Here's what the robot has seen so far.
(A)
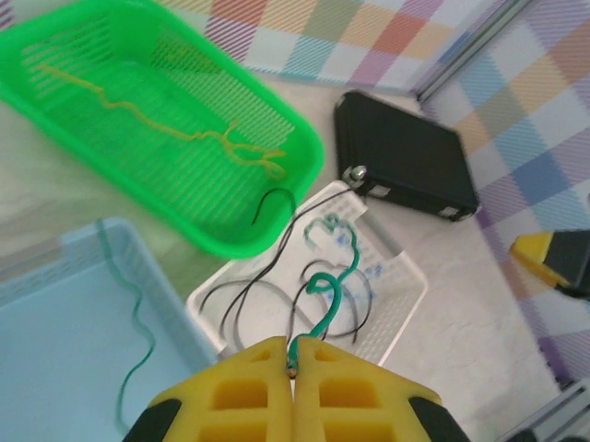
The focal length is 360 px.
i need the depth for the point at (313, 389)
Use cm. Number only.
6.7

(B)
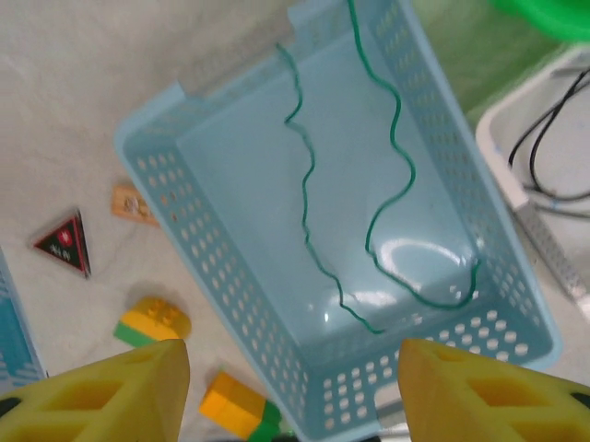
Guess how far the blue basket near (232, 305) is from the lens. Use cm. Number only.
28.5

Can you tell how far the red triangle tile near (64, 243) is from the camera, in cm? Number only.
35.2

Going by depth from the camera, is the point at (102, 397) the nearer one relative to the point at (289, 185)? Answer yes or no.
Yes

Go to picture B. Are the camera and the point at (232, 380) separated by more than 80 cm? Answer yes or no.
No

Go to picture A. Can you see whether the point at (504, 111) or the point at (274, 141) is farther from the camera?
point at (504, 111)

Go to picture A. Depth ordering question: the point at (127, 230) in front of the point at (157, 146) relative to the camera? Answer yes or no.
Yes

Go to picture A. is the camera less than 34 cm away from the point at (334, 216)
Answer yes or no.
No

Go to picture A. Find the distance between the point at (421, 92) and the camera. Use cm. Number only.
94.3

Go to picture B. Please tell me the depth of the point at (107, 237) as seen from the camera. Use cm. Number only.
35.3

